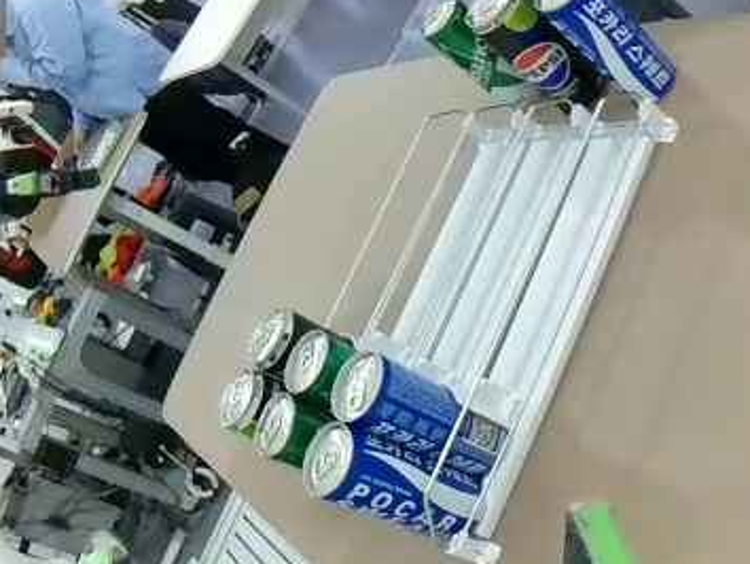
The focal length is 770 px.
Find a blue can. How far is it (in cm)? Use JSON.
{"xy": [384, 399], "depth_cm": 50.4}
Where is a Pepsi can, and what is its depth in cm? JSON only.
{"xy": [505, 20], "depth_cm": 60.9}
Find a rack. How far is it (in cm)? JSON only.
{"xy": [486, 295], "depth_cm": 67.4}
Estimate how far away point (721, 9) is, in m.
1.847
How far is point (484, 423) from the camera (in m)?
0.558
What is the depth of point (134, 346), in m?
3.100
